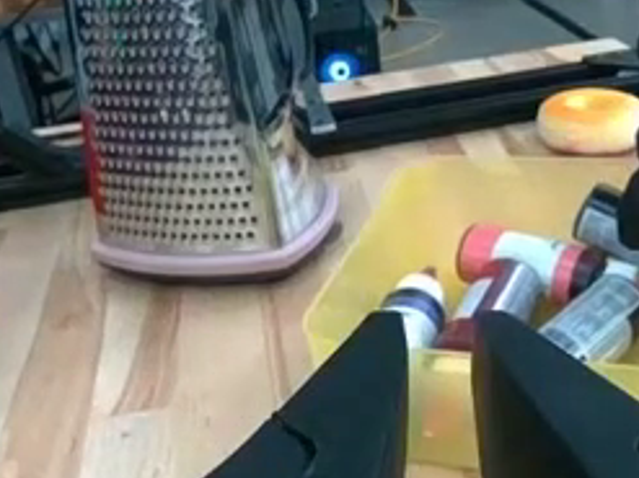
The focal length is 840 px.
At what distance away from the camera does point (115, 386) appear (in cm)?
45.5

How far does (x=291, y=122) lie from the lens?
521mm

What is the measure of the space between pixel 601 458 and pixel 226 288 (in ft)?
1.539

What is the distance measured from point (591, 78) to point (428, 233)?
12.83 inches

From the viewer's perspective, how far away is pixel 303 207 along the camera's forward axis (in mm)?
528

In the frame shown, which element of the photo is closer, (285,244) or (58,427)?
(58,427)

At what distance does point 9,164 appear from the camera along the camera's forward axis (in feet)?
2.318

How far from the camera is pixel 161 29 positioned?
1.537ft

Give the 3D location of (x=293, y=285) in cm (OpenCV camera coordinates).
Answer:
(-1.5, 2.8, 51.9)

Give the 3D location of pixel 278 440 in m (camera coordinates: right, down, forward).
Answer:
(-0.003, 0.017, 0.072)

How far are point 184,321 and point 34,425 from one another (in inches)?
4.00

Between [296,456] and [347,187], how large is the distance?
568 millimetres

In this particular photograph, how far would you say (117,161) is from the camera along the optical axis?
1.683 feet

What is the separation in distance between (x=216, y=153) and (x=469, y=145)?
0.256m

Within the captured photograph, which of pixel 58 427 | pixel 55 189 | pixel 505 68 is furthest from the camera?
pixel 505 68

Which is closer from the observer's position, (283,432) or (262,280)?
(283,432)

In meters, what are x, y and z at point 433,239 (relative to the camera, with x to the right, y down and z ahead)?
(0.067, 0.000, 0.491)

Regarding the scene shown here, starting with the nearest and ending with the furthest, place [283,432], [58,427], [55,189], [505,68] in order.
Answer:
[283,432] < [58,427] < [55,189] < [505,68]

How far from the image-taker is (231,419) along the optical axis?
0.418 meters

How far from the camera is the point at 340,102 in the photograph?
74.9 cm

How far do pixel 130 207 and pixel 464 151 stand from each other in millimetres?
273

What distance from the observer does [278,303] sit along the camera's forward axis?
19.82 inches

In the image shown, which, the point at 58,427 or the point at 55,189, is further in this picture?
the point at 55,189
